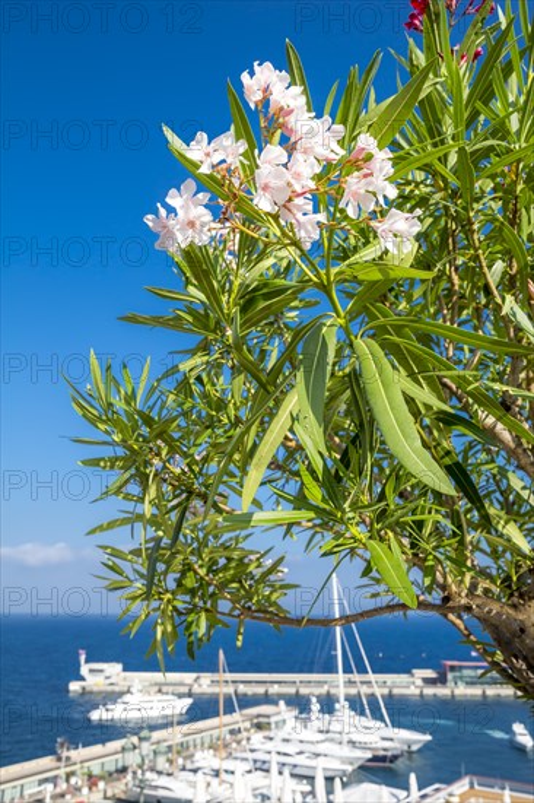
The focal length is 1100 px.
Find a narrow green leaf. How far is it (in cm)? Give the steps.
Pixel: (397, 416)
Edge pixels: (356, 340), (441, 492)
Size in pixels = sqrt((441 - 356)^2 + (492 - 340)^2) = 174 px
True size ≈ 14.6 cm
Distance from the camera = focal length * true size / size in pixels = 1100 * 14.6 / 174 = 92.3 cm
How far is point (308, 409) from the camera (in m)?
0.93
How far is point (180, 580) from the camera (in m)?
1.03
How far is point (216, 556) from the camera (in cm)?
103.1
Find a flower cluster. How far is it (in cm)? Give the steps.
Pixel: (288, 173)
Edge pixels: (171, 190), (390, 173)
Size in pixels = sqrt((390 - 171)^2 + (190 - 173)^2) = 220 px
True size ≈ 18.4 cm
Distance from the camera = focal length * true size / size in pixels = 1100 * 18.4 / 220 = 92.0 cm
